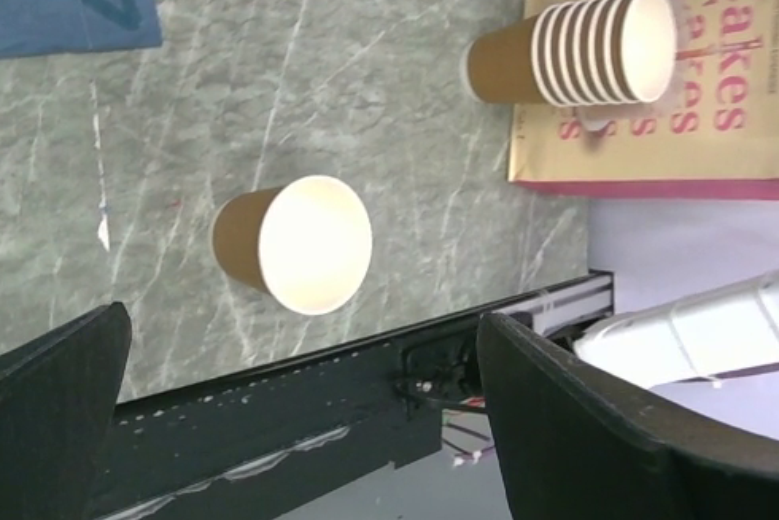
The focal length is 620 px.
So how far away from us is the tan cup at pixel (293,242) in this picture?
Somewhere near 38.5 centimetres.
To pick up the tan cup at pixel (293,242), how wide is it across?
I'd estimate 10.3 centimetres.
